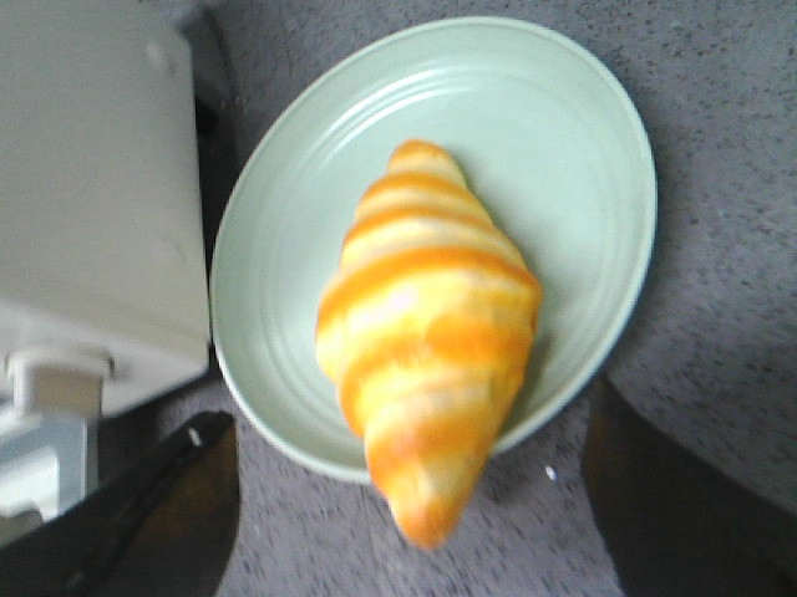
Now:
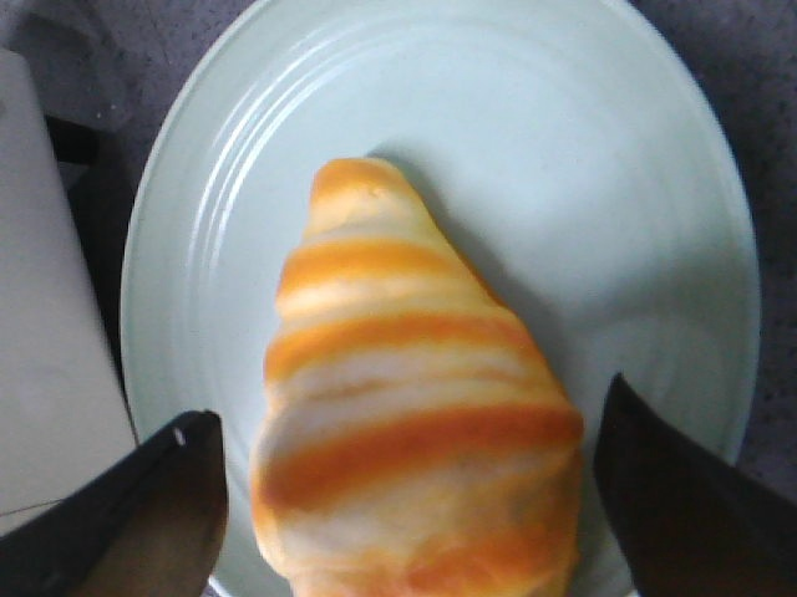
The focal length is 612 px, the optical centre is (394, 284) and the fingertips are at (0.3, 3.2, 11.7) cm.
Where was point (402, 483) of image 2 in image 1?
[434, 278]
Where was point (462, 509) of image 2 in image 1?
[466, 301]
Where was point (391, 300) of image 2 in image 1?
[440, 202]
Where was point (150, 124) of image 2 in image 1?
[264, 114]
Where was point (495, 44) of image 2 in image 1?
[527, 95]
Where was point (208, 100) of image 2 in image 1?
[328, 95]
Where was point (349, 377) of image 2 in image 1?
[408, 231]
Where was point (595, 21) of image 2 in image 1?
[589, 85]
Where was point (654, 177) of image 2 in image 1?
[609, 182]
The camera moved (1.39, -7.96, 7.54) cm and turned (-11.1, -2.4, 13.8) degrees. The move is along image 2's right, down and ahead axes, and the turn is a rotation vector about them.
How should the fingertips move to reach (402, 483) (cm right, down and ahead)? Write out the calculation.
Same point in image 1: (434, 278)
Lens distortion: small
Without the rotation = (434, 278) rotated by (11.1, 2.4, -13.8) degrees = (444, 146)
Shift in y = 146 - 483 = -337 px
Pixels from centre = 146 - 284 = -138 px
Depth = (focal length × move down - pixels from centre × move ahead) / shift = (612 × (-7.96) - (-138) × 7.54) / (-337) = (-4871.52 - (-1040.52)) / (-337) = -3831 / (-337) = 11.4 cm
Right of the camera = (x - centre x) × depth / focal length = (402 - 394) × 11.4 / 612 = 0.1 cm
Down from the camera = (y - centre y) × depth / focal length = (483 - 284) × 11.4 / 612 = 3.7 cm
Offset = (right, down, depth) - fingertips = (0.1, 3.7, 11.4) - (0.3, 3.2, 11.7) = (-0.2, 0.5, -0.3) cm
Between the fingers? yes
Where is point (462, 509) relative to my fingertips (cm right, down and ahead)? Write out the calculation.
Same point in image 1: (466, 301)
Lens distortion: small
Without the rotation = (466, 301) rotated by (11.1, 2.4, -13.8) degrees = (481, 161)
Shift in y = 161 - 509 = -348 px
Pixels from centre = 161 - 284 = -123 px
Depth = (focal length × move down - pixels from centre × move ahead) / shift = (612 × (-7.96) - (-123) × 7.54) / (-348) = (-4871.52 - (-927.42)) / (-348) = -3944.1 / (-348) = 11.3 cm
Right of the camera = (x - centre x) × depth / focal length = (462 - 394) × 11.3 / 612 = 1.3 cm
Down from the camera = (y - centre y) × depth / focal length = (509 - 284) × 11.3 / 612 = 4.2 cm
Offset = (right, down, depth) - fingertips = (1.3, 4.2, 11.3) - (0.3, 3.2, 11.7) = (1.0, 1.0, -0.4) cm
Between the fingers? yes
